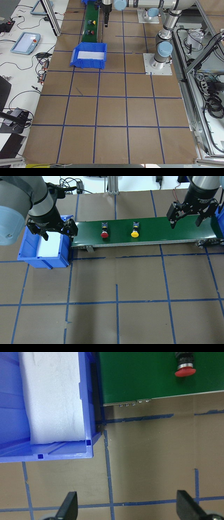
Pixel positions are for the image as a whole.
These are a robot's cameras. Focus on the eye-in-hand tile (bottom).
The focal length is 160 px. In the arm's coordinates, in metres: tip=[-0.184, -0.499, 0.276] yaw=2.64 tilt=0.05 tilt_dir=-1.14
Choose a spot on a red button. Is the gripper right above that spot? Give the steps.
Red button: at (185, 372)
Spot straight below the gripper: (122, 448)
Offset right in the picture ≈ 0.130 m
Offset up in the picture ≈ 0.171 m
Picture right, in the arm's axes = (cos(yaw), sin(yaw)) = (cos(2.64), sin(2.64)) = (-0.877, 0.481)
Picture up, in the arm's axes = (-sin(yaw), cos(yaw)) = (-0.481, -0.877)
Move = offset right × picture right + offset up × picture up = 0.130 × (-0.877, 0.481) + 0.171 × (-0.481, -0.877) = (-0.196, -0.087) m
Goal = tip + move = (-0.184, -0.499) + (-0.196, -0.087) = (-0.380, -0.586) m
Length of the move = √((-0.196)² + (-0.087)²) = 0.214 m
Lined up (within 0.02 m)? 0.214 ≥ 0.02, so no
